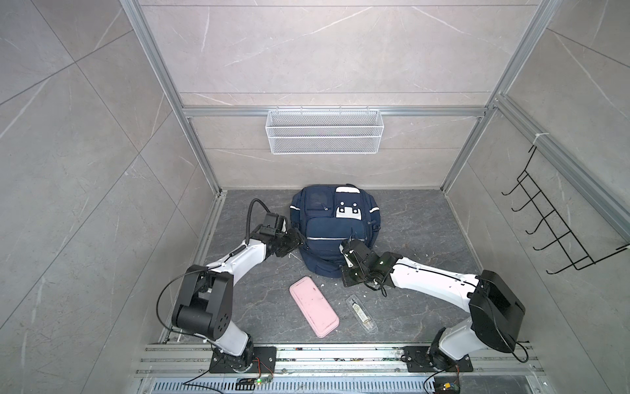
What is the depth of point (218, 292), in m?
0.457
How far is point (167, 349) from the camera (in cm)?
78.5
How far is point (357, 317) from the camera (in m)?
0.824
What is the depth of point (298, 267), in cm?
95.8
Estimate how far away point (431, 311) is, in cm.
85.1
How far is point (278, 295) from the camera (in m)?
0.885
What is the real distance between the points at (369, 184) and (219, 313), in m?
0.979
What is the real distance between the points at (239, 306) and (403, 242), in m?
0.701
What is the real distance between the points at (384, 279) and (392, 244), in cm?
45.0
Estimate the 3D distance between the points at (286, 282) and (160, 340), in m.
0.468
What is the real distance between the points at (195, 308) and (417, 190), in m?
1.110
